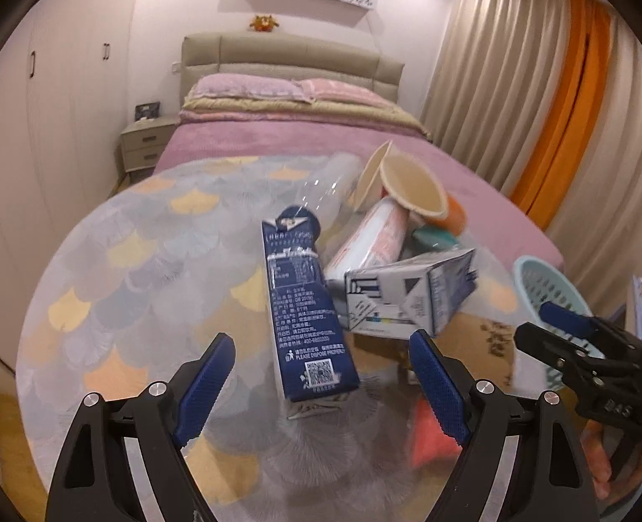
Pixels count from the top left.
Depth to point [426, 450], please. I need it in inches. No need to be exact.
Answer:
5 inches.
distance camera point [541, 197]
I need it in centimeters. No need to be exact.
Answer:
131 centimeters.
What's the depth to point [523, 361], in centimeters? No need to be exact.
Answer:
20 centimeters.
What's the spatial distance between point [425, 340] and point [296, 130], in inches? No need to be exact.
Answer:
52 inches.
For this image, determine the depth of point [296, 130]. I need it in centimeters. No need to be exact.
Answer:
121 centimeters.
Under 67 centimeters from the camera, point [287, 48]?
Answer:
No.
